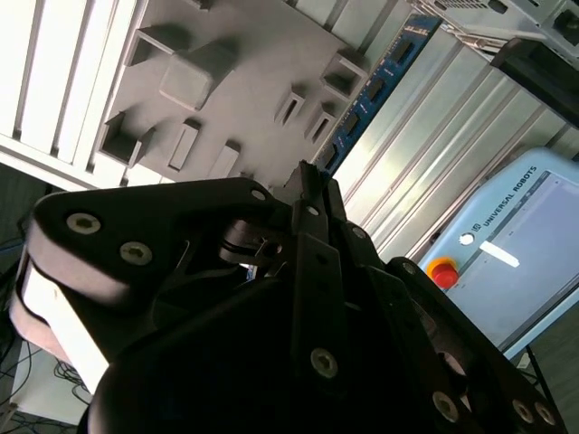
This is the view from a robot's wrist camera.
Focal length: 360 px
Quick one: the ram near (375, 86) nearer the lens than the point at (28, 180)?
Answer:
Yes
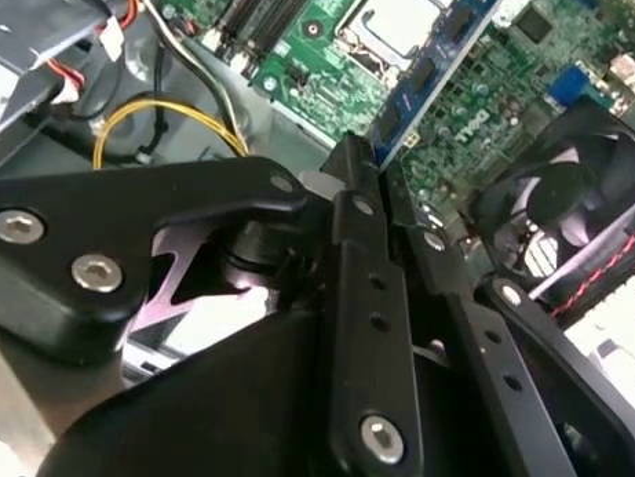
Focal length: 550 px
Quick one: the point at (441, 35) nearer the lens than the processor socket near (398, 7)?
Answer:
Yes
